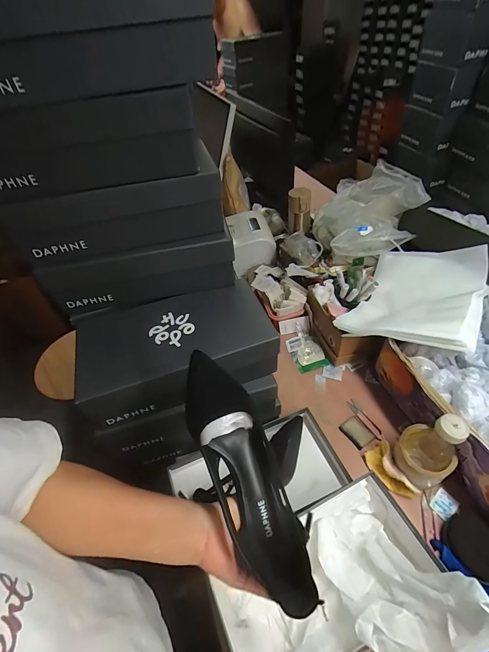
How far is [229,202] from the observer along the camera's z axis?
1.062 meters

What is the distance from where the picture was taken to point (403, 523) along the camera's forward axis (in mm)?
481

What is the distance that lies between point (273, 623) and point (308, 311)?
607 millimetres

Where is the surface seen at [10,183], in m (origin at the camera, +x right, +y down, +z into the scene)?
(-0.296, -0.180, 0.394)

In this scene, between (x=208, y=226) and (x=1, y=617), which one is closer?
(x=1, y=617)

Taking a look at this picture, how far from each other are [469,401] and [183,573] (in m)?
0.939

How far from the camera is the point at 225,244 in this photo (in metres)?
0.495

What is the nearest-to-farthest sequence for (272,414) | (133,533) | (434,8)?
1. (133,533)
2. (272,414)
3. (434,8)

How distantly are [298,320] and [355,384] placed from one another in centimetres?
21.5

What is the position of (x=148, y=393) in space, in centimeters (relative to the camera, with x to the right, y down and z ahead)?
(-14.0, 9.7, 45.3)

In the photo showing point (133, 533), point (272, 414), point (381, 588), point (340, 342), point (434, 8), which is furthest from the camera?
point (434, 8)

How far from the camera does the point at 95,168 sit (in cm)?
45.9

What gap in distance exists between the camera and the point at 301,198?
88.5cm

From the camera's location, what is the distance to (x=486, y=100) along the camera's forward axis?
2.474 ft

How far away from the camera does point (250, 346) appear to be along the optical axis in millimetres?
465

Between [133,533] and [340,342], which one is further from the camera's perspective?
[340,342]

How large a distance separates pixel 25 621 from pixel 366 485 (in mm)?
478

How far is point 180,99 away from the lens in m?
0.454

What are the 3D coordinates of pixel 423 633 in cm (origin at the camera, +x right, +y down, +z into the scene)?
(21.1, 36.3, 36.9)

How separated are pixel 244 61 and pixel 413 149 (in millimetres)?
1252

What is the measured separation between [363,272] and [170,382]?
21.21 inches

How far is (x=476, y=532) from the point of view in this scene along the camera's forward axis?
0.495 meters

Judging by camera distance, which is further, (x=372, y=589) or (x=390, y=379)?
(x=390, y=379)
